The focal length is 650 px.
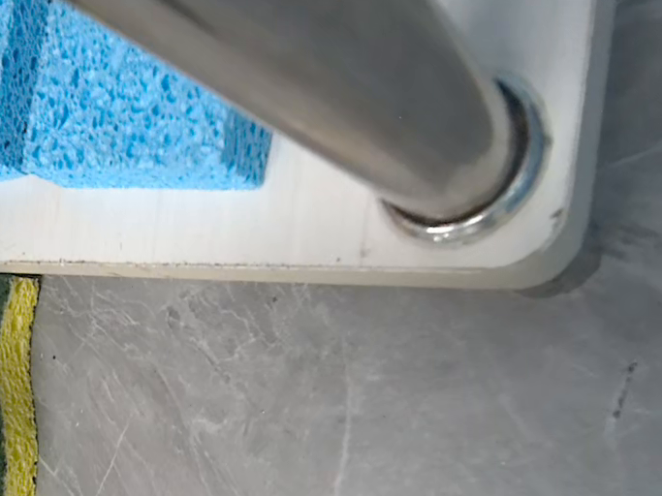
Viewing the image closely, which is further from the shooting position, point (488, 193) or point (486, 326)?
point (486, 326)

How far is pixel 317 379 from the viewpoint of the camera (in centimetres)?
21.0

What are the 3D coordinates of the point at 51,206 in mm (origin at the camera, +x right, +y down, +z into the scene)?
(-87, -12, 193)

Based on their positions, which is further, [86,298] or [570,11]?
[86,298]

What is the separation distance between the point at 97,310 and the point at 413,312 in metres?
0.14

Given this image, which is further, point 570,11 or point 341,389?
point 341,389

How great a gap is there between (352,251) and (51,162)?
0.292 ft

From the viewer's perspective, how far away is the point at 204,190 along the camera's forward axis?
16.2cm

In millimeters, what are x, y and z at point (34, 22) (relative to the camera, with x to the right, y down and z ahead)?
(-96, -67, 206)

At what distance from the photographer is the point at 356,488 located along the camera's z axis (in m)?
0.20

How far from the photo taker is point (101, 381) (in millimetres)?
259

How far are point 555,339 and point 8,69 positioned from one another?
0.17 meters

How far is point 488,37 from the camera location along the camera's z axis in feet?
0.44

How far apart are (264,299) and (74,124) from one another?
8.7 centimetres

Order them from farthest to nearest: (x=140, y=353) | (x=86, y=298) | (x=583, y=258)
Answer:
(x=86, y=298) > (x=140, y=353) > (x=583, y=258)

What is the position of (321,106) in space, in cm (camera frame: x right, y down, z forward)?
(-0.2, -1.6, 8.7)

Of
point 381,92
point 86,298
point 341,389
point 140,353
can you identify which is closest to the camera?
point 381,92

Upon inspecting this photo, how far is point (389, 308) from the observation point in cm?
20.4

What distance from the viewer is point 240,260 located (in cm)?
15.3

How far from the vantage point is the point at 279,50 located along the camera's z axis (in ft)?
0.26

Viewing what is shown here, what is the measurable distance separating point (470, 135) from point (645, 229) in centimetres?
8.5

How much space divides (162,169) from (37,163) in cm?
4.9

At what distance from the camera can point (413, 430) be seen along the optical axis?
0.627ft
